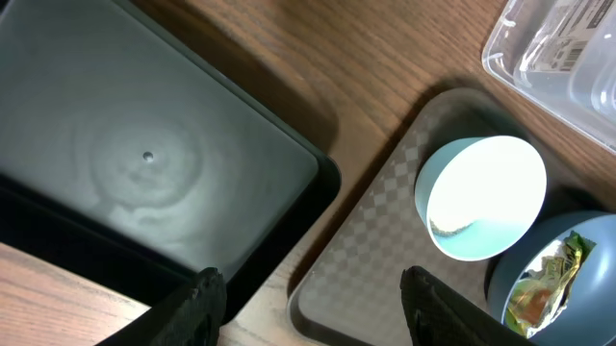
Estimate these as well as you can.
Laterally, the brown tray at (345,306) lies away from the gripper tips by 4 cm right.
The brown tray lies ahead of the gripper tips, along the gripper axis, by 17 cm.
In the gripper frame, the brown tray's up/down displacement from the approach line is 21 cm down.
